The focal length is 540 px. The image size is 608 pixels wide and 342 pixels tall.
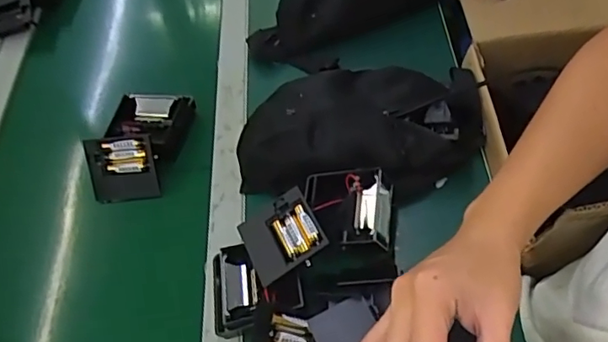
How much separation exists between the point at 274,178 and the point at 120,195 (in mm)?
200

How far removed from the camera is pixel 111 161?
0.72 m

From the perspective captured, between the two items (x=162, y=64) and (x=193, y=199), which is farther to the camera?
(x=162, y=64)

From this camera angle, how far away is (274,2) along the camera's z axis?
0.91 metres

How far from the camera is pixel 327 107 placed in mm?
617

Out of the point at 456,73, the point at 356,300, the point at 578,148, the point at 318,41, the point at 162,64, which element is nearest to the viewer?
the point at 578,148

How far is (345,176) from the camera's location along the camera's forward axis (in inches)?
23.67

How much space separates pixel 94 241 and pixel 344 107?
35.5 centimetres

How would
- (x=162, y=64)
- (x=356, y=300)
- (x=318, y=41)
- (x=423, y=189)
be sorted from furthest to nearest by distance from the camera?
(x=162, y=64) > (x=318, y=41) > (x=423, y=189) > (x=356, y=300)

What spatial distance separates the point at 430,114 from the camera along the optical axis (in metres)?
0.59

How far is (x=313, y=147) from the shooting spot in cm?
62.8

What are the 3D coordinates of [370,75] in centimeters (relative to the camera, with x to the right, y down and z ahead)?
(8.7, -12.3, 68.3)

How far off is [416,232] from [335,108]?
18.1 centimetres

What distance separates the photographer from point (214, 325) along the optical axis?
584 mm

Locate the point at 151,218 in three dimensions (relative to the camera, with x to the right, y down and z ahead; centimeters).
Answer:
(-19.0, 6.0, 73.6)

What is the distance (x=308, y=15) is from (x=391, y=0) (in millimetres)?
124

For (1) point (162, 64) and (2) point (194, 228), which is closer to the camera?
(2) point (194, 228)

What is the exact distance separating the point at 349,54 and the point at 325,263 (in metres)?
0.32

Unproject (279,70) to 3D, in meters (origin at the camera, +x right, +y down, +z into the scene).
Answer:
(-0.032, -0.145, 0.788)

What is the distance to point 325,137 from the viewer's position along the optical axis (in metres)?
0.62

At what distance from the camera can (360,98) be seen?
0.63 metres

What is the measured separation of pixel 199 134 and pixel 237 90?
0.282 feet

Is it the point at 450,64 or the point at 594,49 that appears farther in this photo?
the point at 450,64
